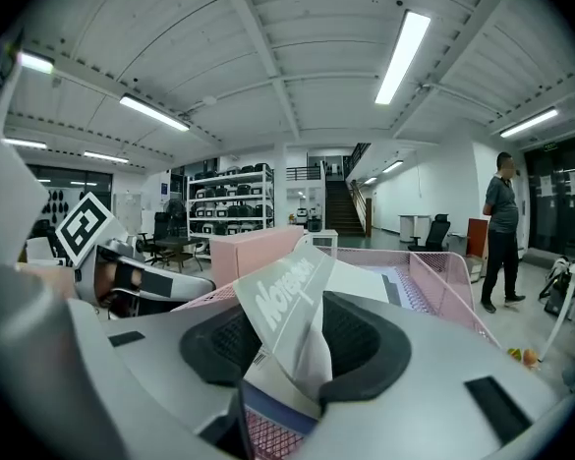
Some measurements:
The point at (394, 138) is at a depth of 225.9 cm.
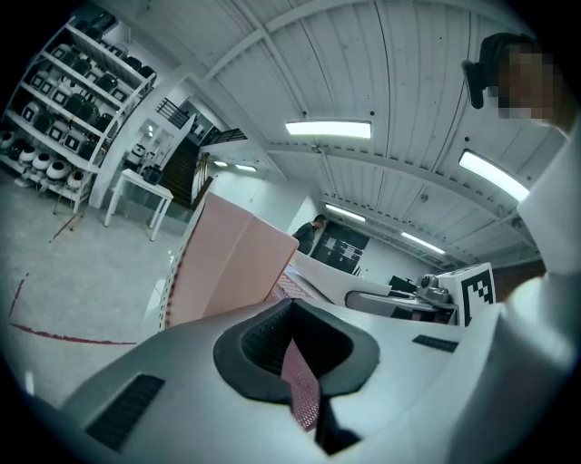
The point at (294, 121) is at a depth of 157.6 cm.
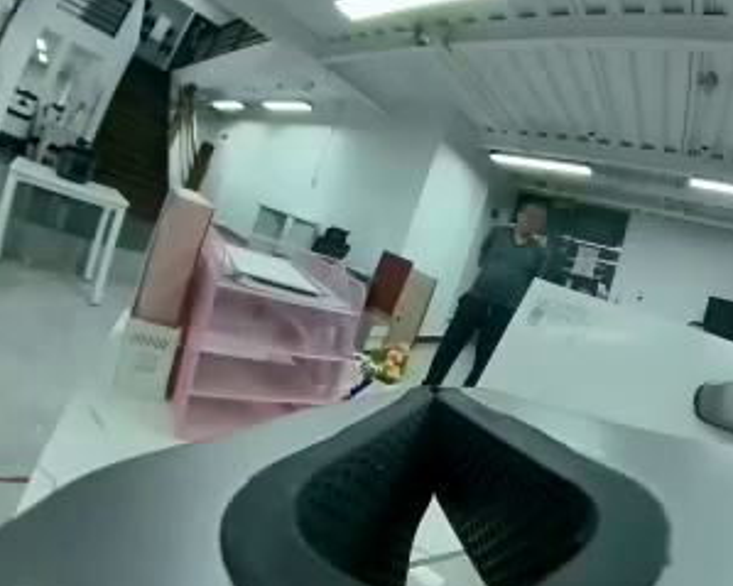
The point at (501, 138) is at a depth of 392.6 cm.
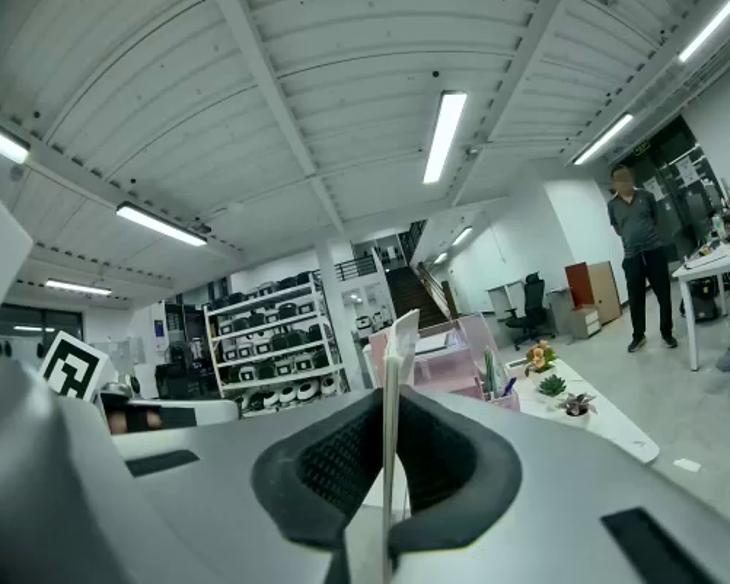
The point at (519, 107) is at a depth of 158.9 cm.
